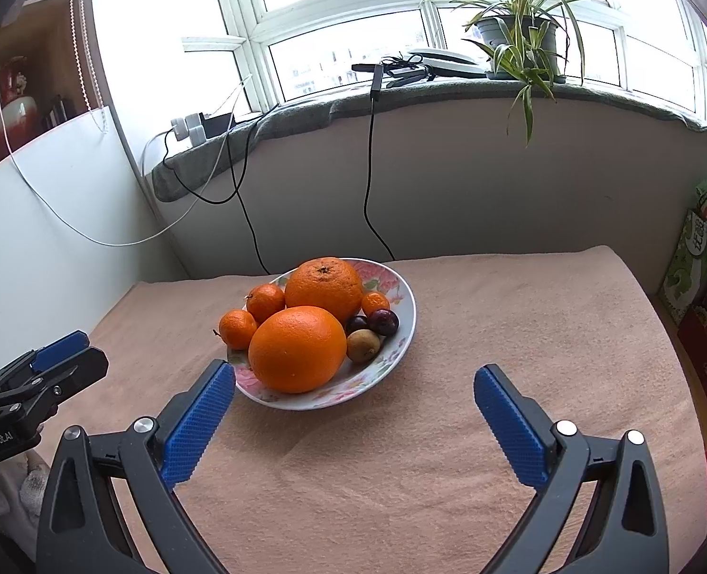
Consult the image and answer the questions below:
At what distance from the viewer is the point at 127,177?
46.3 cm

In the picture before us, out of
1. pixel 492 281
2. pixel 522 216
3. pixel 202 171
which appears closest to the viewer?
pixel 492 281

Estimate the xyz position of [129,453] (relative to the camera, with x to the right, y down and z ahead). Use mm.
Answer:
(-58, 44, 50)

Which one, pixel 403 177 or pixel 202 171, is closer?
pixel 403 177

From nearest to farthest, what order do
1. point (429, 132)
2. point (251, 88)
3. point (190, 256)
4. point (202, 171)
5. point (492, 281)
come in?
point (492, 281)
point (429, 132)
point (202, 171)
point (190, 256)
point (251, 88)

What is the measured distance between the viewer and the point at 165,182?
47.8 centimetres

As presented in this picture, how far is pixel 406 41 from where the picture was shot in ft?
2.679

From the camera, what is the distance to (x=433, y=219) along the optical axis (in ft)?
1.450

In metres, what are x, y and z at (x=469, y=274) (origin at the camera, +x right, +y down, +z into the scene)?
(0.125, -0.013, 0.296)

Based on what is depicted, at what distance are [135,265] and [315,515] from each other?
0.598 metres

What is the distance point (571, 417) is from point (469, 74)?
644 millimetres

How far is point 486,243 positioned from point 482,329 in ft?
0.854

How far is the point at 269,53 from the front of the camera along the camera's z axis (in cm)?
88.8

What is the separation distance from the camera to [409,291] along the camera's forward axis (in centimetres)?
25.3

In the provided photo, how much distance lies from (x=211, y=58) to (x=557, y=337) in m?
1.216

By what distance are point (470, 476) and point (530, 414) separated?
0.384 feet

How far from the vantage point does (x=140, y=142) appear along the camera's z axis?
46.8 cm

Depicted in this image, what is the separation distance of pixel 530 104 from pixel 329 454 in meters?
0.365

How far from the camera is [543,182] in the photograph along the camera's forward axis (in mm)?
364

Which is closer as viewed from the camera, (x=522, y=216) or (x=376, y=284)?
(x=376, y=284)

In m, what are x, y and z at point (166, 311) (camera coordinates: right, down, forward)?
(-0.288, 0.039, 0.385)

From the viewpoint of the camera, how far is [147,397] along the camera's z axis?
25.9cm

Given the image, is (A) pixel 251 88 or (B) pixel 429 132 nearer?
(B) pixel 429 132
